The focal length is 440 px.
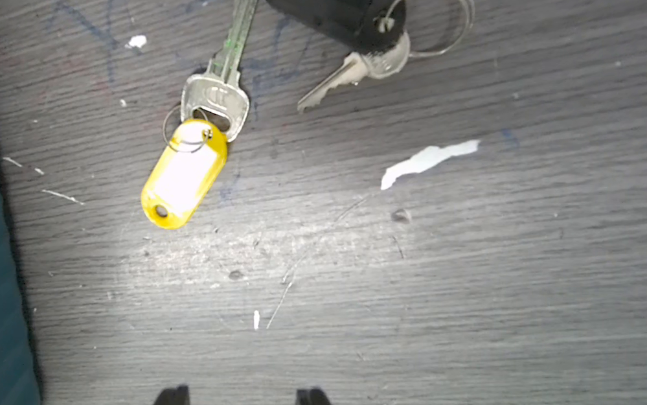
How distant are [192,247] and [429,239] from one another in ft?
0.308

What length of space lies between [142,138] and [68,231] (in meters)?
0.060

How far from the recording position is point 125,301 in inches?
7.65

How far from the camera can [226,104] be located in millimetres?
155

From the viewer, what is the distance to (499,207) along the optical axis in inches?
6.33

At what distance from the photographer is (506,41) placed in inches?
5.57

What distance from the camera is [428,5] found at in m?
0.140

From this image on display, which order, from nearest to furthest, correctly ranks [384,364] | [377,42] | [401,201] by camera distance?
[377,42]
[401,201]
[384,364]

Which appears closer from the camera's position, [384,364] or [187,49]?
[187,49]

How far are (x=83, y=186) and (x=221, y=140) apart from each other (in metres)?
0.070

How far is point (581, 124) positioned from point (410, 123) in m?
0.051

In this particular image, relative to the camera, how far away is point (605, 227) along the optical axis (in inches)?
6.29

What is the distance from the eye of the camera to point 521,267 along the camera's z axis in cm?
16.8

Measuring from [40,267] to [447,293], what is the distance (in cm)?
18.1

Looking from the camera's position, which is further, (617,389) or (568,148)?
(617,389)

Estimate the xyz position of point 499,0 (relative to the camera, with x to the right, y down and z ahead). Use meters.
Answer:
(0.052, -0.058, 0.137)

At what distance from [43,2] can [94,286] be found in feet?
0.388

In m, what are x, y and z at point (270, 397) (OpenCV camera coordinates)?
(-0.026, 0.081, 0.202)

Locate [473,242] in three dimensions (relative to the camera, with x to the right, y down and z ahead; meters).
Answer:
(0.051, 0.012, 0.166)

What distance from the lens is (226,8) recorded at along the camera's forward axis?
144 mm

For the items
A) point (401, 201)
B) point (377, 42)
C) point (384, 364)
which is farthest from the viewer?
point (384, 364)

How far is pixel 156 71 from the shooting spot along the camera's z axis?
0.154 meters

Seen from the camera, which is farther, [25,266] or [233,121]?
[25,266]
